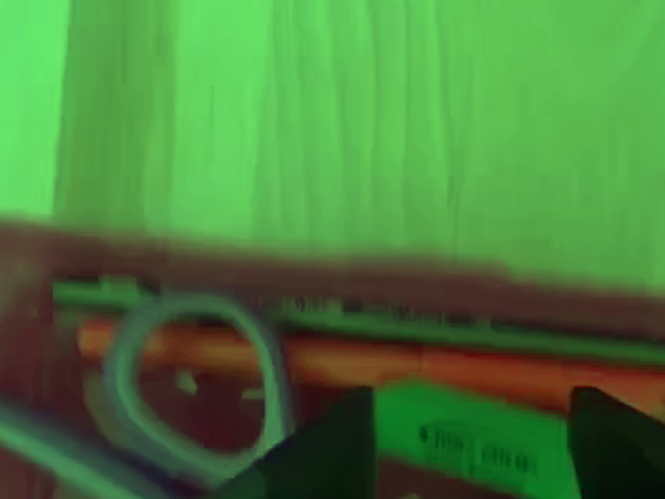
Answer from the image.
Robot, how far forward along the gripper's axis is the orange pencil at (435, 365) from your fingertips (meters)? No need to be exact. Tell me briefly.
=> Still 0.03 metres.
